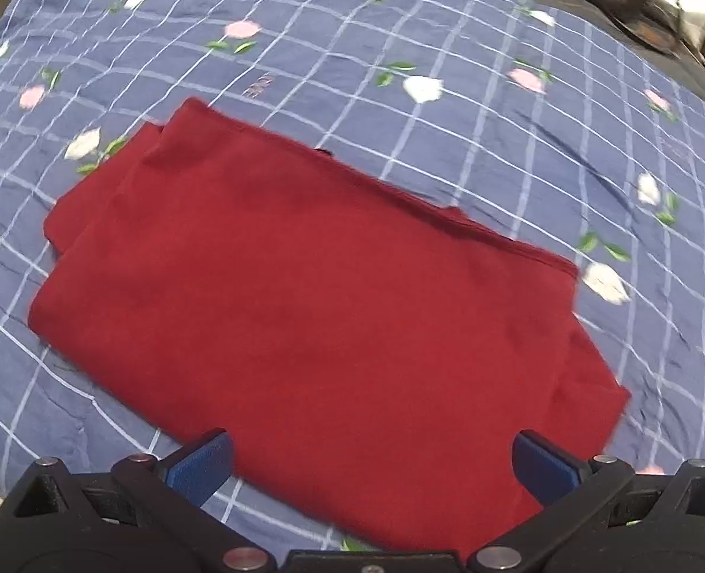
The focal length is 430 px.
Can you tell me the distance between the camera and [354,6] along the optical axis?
1.753 feet

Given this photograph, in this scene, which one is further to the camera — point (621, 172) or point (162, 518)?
point (621, 172)

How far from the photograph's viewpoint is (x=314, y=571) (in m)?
0.051

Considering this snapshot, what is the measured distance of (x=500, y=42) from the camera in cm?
53.0

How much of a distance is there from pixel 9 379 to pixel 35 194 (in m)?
0.203

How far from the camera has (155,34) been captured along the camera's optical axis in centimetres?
50.4

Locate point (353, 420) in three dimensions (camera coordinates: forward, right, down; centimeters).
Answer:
(29.2, 0.0, 9.3)

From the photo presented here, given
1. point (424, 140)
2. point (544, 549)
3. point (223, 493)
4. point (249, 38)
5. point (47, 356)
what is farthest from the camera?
point (249, 38)

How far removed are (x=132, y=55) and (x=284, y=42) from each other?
0.216 meters

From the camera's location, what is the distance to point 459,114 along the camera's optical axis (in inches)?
18.02

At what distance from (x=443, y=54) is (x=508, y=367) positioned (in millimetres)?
412

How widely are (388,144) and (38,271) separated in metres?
0.371

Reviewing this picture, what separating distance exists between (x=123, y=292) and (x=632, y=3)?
45.87 inches

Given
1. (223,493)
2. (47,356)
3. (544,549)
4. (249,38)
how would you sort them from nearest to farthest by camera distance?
(544,549) → (223,493) → (47,356) → (249,38)

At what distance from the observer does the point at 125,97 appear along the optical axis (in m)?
0.444

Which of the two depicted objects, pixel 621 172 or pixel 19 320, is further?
pixel 621 172

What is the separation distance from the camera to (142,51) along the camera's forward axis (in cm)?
48.7

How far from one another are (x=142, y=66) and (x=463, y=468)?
23.18 inches

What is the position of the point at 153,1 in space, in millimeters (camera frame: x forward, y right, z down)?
(540, -329, -477)

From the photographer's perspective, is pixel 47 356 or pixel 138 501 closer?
pixel 138 501

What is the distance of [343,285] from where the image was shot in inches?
13.21

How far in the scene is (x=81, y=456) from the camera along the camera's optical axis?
27.3cm

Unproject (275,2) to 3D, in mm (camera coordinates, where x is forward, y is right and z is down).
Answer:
(536, -118, -426)
